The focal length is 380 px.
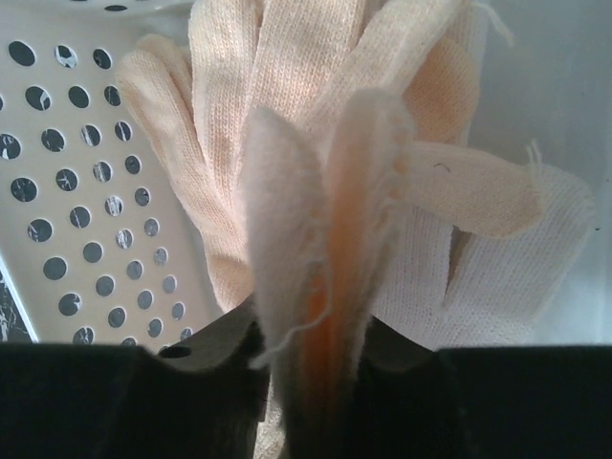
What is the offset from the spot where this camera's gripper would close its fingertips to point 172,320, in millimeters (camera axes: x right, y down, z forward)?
(-63, 23, 34)

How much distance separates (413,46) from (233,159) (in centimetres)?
6.8

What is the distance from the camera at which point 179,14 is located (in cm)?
15.5

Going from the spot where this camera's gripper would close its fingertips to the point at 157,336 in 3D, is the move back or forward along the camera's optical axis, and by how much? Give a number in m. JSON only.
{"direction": "forward", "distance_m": 0.026}

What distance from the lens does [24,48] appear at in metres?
0.128

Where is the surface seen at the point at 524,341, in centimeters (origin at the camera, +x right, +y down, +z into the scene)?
(7.7, 3.8, 13.1)

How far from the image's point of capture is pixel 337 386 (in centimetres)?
7.9

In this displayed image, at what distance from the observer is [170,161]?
150mm

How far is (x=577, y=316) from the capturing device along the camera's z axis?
137 millimetres

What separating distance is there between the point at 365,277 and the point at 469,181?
0.050 meters

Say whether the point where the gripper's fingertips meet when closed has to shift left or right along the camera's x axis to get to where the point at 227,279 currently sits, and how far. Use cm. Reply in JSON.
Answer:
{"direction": "left", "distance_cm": 3.1}

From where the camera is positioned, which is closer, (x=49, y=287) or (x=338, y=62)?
(x=338, y=62)

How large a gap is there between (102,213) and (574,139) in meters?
0.174

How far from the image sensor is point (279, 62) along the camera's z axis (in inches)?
4.57

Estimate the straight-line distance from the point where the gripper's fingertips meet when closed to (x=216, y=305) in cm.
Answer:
7.7

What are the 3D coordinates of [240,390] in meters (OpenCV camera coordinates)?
(-0.013, 0.031, 0.073)

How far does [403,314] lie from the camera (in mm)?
148

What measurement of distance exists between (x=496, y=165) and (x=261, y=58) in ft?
0.262

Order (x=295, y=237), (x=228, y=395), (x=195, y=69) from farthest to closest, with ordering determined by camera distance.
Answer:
(x=195, y=69) → (x=295, y=237) → (x=228, y=395)

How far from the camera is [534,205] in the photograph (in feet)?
0.379

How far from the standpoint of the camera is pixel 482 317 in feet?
0.441

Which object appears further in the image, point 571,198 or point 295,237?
point 571,198

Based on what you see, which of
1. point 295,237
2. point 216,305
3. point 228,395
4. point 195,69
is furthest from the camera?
point 216,305

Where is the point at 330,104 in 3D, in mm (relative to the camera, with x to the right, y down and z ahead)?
(7, -39, 113)

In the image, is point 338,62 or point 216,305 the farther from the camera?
point 216,305

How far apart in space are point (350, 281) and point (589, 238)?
0.306 ft

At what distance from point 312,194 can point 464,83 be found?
6.4 cm
